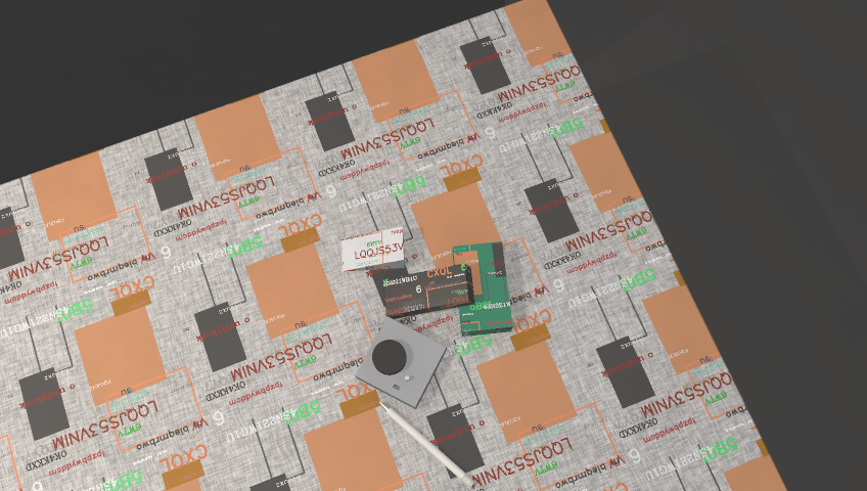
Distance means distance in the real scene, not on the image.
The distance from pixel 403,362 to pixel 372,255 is 13.7 cm.
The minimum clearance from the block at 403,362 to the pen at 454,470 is 1.1 cm.
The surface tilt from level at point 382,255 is 26°.
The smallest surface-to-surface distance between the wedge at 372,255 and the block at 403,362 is 6.3 cm.
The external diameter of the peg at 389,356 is 3.9 cm.
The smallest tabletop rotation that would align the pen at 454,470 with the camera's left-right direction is 41°.
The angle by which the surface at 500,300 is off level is 0°.
